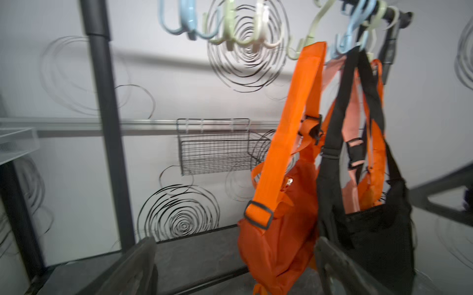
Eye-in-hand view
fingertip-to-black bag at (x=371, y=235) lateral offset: 275 mm to the right
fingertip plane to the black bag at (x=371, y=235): 161 mm
